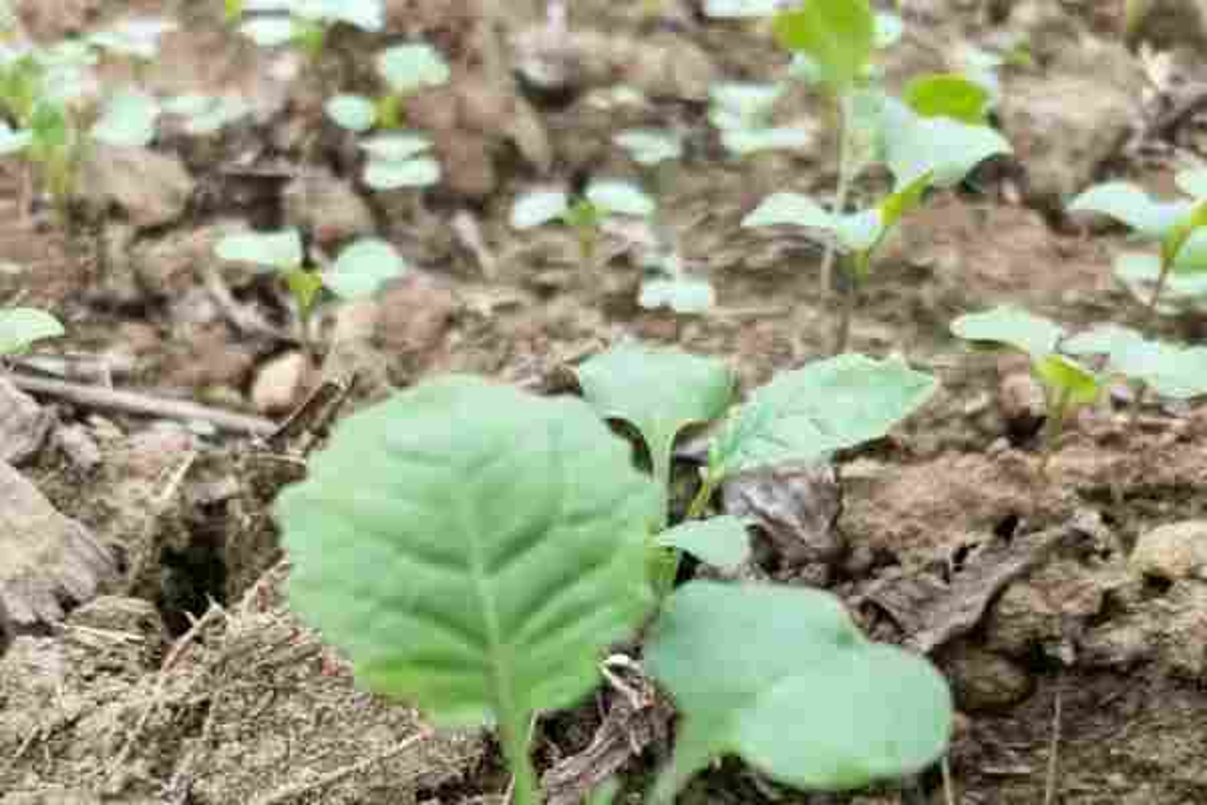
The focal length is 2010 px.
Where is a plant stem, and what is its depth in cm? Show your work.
Location: (837, 196)
Edges: (823, 298), (845, 97)
Size in pixels = sqrt((845 - 823)**2 + (298 - 97)**2) = 202 px
Real size ~ 3.6 cm
Depth = focal length * real size / size in pixels = 2010 * 3.6 / 202 = 35.8 cm
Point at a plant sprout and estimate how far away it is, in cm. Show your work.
Location: (310, 280)
Edges: (216, 252), (401, 274)
Size in pixels = sqrt((401 - 216)**2 + (274 - 252)**2) = 186 px
Real size ~ 3.2 cm
Depth = focal length * real size / size in pixels = 2010 * 3.2 / 186 = 34.6 cm
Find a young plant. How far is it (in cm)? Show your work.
Location: (751, 425)
Edges: (606, 417), (932, 393)
Size in pixels = sqrt((932 - 606)**2 + (417 - 393)**2) = 327 px
Real size ~ 4.6 cm
Depth = focal length * real size / size in pixels = 2010 * 4.6 / 327 = 28.3 cm
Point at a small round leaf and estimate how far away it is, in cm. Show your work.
Location: (365, 268)
Edges: (324, 284), (399, 254)
Size in pixels = sqrt((399 - 324)**2 + (284 - 254)**2) = 81 px
Real size ~ 1.4 cm
Depth = focal length * real size / size in pixels = 2010 * 1.4 / 81 = 34.7 cm
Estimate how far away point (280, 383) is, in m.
0.360
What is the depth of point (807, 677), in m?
0.239
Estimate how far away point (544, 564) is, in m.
0.246
